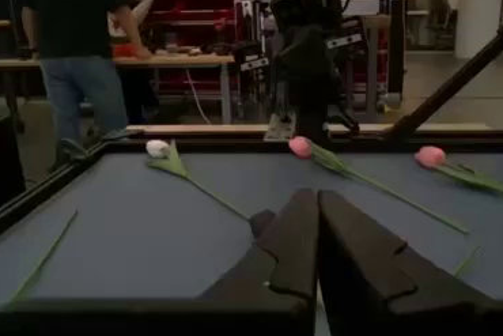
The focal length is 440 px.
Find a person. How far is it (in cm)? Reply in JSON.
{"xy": [76, 23], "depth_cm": 241.8}
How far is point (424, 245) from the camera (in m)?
0.458
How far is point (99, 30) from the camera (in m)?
2.504
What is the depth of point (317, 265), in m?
0.070
